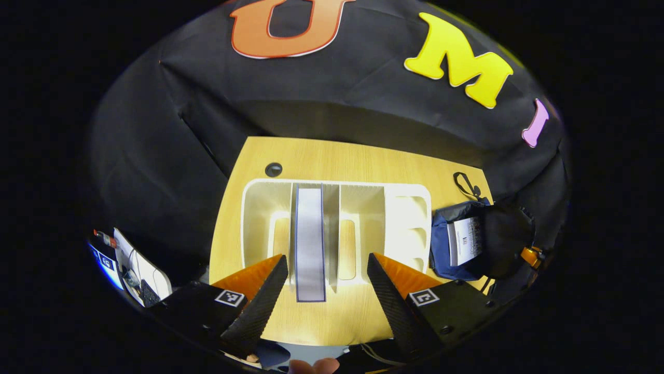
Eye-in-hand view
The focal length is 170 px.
Prompt: Range to the table at pixel (332, 156) in centimetres? Roughly is fine. Leave out the unit.
Response: 51

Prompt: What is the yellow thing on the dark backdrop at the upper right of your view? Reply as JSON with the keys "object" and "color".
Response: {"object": "letter M", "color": "yellow"}

Prompt: What's the distance to the spot at (331, 111) from the camera position in centimetres? Roughly is fine. Leave out the unit.
Response: 42

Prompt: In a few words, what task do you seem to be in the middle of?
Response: Handling a long, flat item at the organizer

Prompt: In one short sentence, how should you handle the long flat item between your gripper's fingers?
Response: Grip it evenly by its two long sides and keep it clear of the container's walls.

